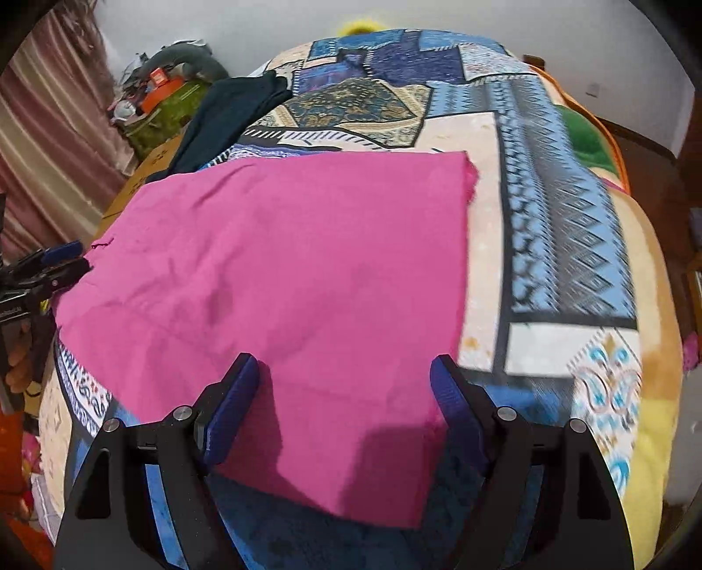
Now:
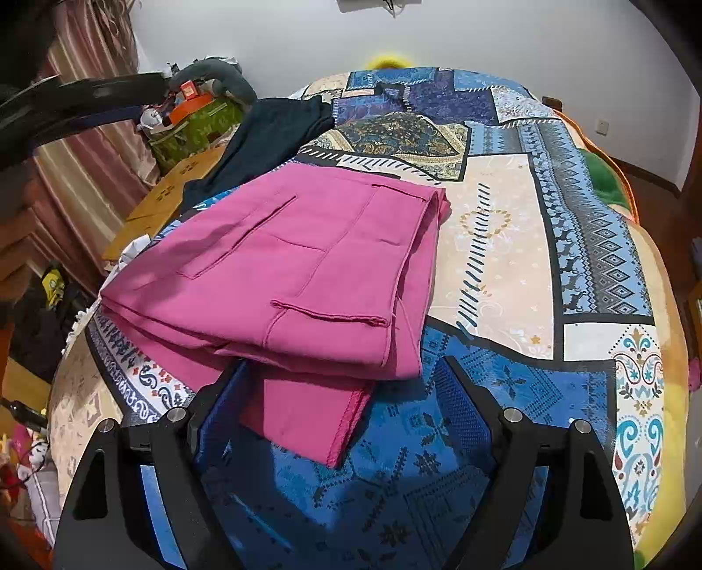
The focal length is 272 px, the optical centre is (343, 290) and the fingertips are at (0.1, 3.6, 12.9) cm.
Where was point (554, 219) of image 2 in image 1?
[514, 186]
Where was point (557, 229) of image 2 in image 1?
[516, 200]
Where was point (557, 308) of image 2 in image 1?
[505, 303]
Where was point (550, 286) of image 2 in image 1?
[499, 274]
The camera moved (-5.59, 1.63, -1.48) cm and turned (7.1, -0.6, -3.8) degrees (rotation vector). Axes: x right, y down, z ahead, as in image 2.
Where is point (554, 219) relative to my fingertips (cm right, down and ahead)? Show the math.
In image 1: (514, 186)
Lens distortion: too large to triangulate
Estimated depth ~ 17.7 cm
Right of the camera ~ 18.5 cm
Down from the camera ~ -6.3 cm
From the fingertips = (right, down, depth) - fingertips = (18.5, -6.3, 17.7) - (0.1, 3.6, 12.9) = (18.4, -9.9, 4.8) cm
Between the fingers? no
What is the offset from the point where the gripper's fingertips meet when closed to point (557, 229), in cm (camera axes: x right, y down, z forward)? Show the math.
In image 1: (516, 200)
Lens distortion: too large to triangulate
Estimated depth ~ 16.9 cm
Right of the camera ~ 17.9 cm
Down from the camera ~ -5.1 cm
From the fingertips = (right, down, depth) - fingertips = (17.9, -5.1, 16.9) - (0.1, 3.6, 12.9) = (17.8, -8.7, 4.0) cm
Between the fingers? no
